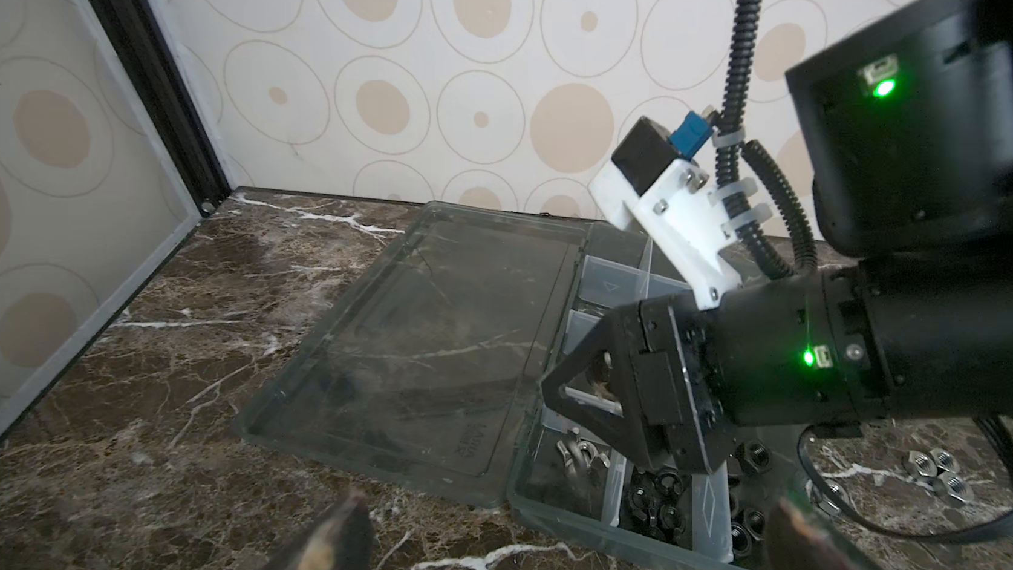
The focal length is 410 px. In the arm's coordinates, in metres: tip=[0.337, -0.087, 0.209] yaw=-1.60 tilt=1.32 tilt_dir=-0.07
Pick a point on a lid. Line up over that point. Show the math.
Lid: pixel (404, 395)
Where the gripper would land: below the image
Offset right in the image ≈ -0.104 m
Offset up in the image ≈ 0.157 m
Image right, in the arm's axes = (cos(yaw), sin(yaw)) = (cos(-1.60), sin(-1.60)) = (-0.029, -1.000)
Image up, in the arm's axes = (-sin(yaw), cos(yaw)) = (1.000, -0.029)
Move = offset right · image right + offset up · image up = -0.104 · (-0.029, -1.000) + 0.157 · (1.000, -0.029) = (0.160, 0.099) m
Goal = tip + move = (0.337, -0.087) + (0.160, 0.099) = (0.497, 0.012) m
Length of the move = √(0.160² + 0.099²) = 0.188 m
Lined up before the move (within 0.02 m)? 0.188 ≥ 0.02, so no
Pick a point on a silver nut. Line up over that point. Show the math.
Silver nut: pixel (952, 491)
Where the gripper would land: below the image
Offset right in the image ≈ 0.362 m
Offset up in the image ≈ 0.114 m
Image right, in the arm's axes = (cos(yaw), sin(yaw)) = (cos(-1.60), sin(-1.60)) = (-0.029, -1.000)
Image up, in the arm's axes = (-sin(yaw), cos(yaw)) = (1.000, -0.029)
Move = offset right · image right + offset up · image up = 0.362 · (-0.029, -1.000) + 0.114 · (1.000, -0.029) = (0.104, -0.365) m
Goal = tip + move = (0.337, -0.087) + (0.104, -0.365) = (0.441, -0.452) m
Length of the move = √(0.104² + (-0.365)²) = 0.380 m
Lined up before the move (within 0.02 m)? 0.380 ≥ 0.02, so no
